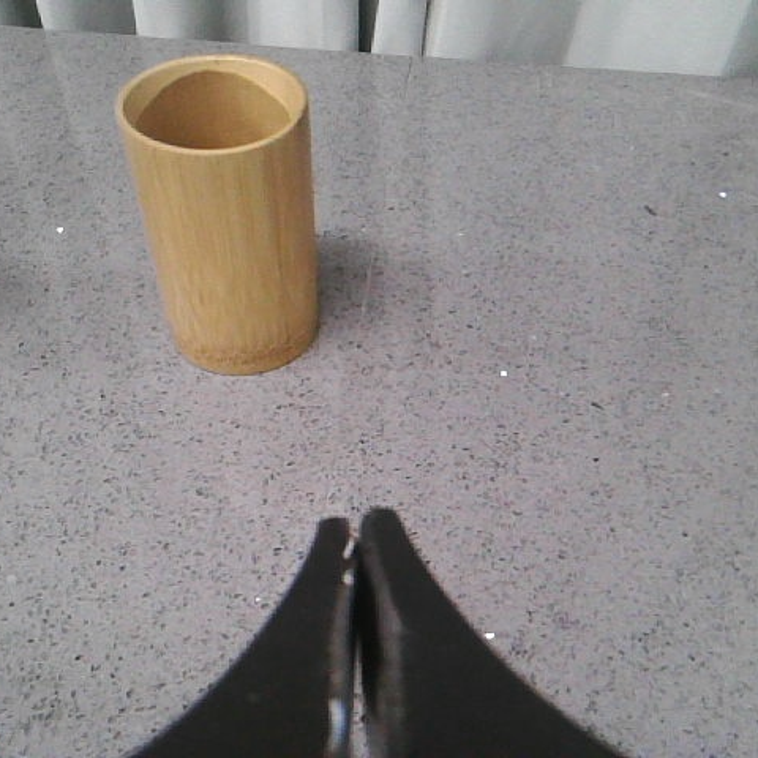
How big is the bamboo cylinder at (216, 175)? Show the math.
True size ~ 14.8 cm
Edges: (208, 56), (232, 374)
Size in the image = sqrt((232 - 208)**2 + (374 - 56)**2) = 319 px
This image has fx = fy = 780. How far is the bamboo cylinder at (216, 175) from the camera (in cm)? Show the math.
Depth = focal length * true size / size in the image = 780 * 14.8 / 319 = 36.2 cm
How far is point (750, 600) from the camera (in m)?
0.313
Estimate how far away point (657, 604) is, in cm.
31.2
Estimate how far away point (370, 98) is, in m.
0.586
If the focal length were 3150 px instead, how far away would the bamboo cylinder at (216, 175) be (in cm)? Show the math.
Depth = focal length * true size / size in the image = 3150 * 14.8 / 319 = 146.1 cm
